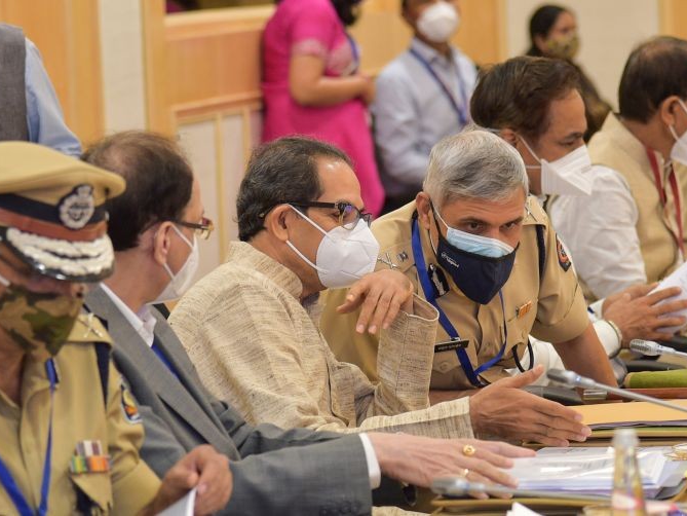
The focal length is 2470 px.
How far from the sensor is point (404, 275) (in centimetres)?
534

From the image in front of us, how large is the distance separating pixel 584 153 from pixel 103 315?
320 centimetres

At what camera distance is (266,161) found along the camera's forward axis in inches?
202

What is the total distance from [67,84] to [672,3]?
658 centimetres

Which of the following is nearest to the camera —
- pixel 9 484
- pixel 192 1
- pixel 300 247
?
pixel 9 484

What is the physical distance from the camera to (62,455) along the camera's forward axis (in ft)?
11.7

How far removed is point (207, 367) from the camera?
471 cm

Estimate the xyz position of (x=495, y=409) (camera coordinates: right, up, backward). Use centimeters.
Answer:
(29, -29, -467)

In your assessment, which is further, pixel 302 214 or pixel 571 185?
pixel 571 185

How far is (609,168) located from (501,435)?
296 cm

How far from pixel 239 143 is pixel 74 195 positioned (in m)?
8.26

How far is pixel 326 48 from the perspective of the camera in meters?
11.1

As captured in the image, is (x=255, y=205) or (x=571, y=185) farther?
(x=571, y=185)

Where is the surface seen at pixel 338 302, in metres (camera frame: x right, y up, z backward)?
(-0.01, -0.10, -5.58)

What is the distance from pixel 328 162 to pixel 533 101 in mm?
1693

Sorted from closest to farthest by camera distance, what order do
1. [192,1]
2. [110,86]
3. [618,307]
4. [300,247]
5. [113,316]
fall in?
1. [113,316]
2. [300,247]
3. [618,307]
4. [110,86]
5. [192,1]

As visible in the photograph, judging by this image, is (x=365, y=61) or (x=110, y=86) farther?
(x=365, y=61)

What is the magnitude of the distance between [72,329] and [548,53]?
878 centimetres

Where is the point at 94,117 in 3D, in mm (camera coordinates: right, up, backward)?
(-918, 518, -9108)

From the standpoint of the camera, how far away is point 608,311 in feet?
22.1

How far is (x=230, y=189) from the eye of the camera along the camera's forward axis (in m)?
11.4

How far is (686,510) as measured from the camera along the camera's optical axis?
363 centimetres

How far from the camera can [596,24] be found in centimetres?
1518
